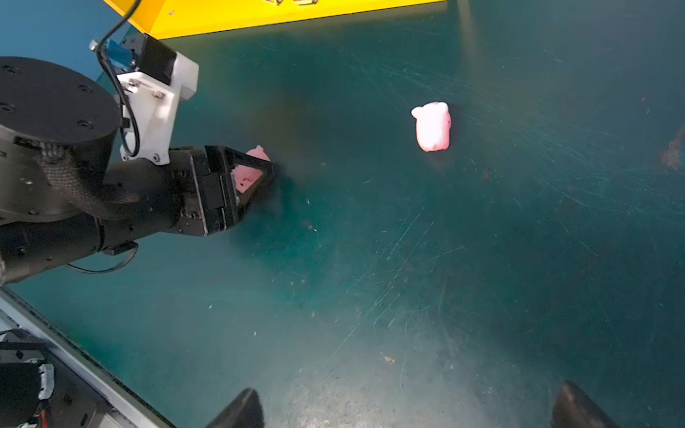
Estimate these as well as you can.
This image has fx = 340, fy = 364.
From where this photo was taken, how far away is the point at 377,387 (cm)? Use a full sentence.
Answer:
In camera coordinates, the point at 377,387 has a depth of 26.8 centimeters.
Let me know the depth of the point at 150,364. Answer in cm. Use a full sentence.
Answer:
The estimated depth of the point at 150,364 from the camera is 37.9 centimeters.
What depth would a depth sensor at the camera report for the point at 666,98 (cm)? Use a full sentence.
Answer:
The depth of the point at 666,98 is 23.1 centimeters.
